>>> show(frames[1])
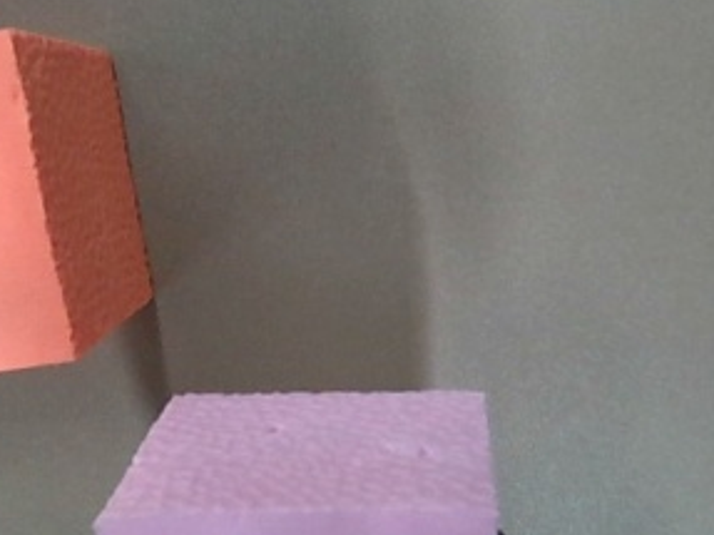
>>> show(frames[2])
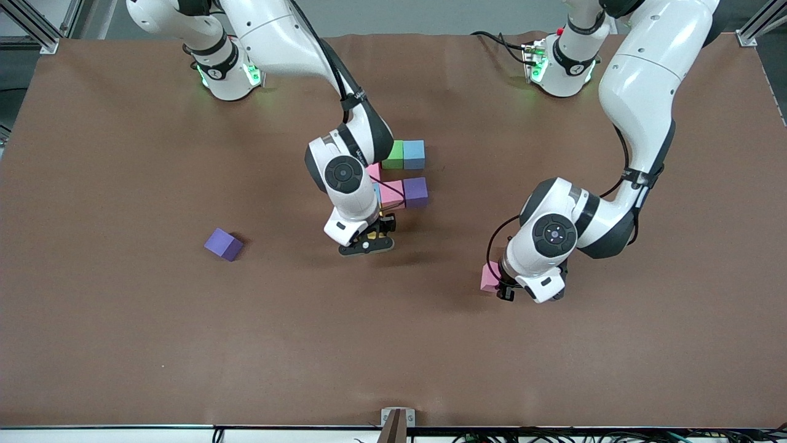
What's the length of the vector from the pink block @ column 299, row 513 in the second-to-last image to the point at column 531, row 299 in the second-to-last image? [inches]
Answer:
4.6 inches
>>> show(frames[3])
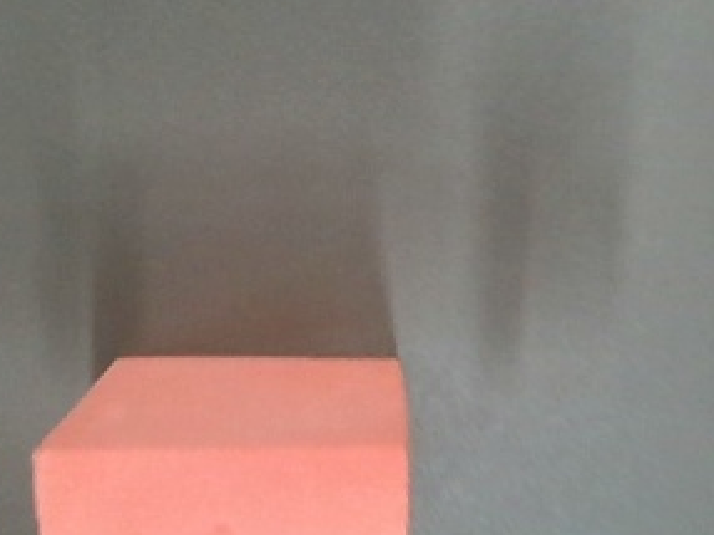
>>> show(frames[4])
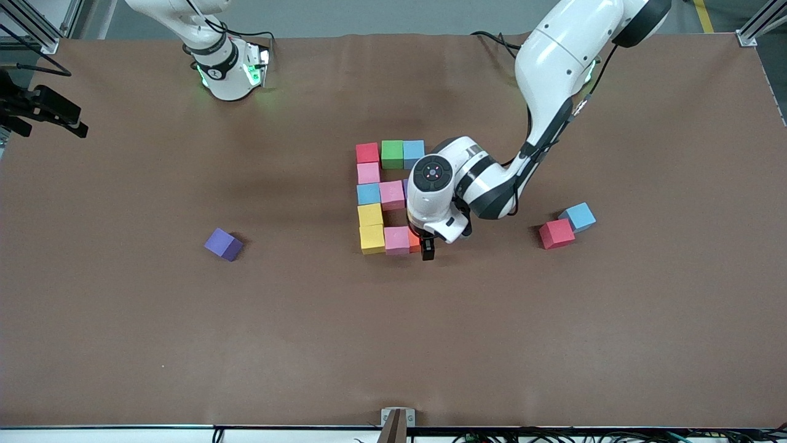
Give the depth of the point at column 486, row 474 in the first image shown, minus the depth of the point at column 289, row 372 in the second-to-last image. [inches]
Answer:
-2.3 inches
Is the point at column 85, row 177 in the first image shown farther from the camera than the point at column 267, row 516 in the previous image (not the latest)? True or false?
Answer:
true
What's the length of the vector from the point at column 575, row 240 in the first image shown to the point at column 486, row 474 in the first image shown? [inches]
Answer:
4.1 inches
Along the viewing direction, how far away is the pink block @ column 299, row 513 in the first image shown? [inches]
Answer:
5.1 inches
